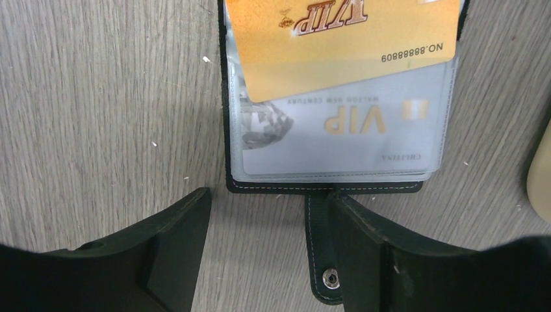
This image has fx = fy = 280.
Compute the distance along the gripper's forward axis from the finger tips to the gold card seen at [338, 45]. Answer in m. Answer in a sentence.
In the pointing direction, the distance still to close between the jaws and the gold card seen at [338, 45] is 0.022 meters.
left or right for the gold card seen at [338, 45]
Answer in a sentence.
To line up with the gold card seen at [338, 45], the gripper must shift right.
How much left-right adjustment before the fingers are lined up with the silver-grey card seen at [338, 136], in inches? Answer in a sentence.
For the fingers to line up with the silver-grey card seen at [338, 136], the hand should shift 1.3 inches right.
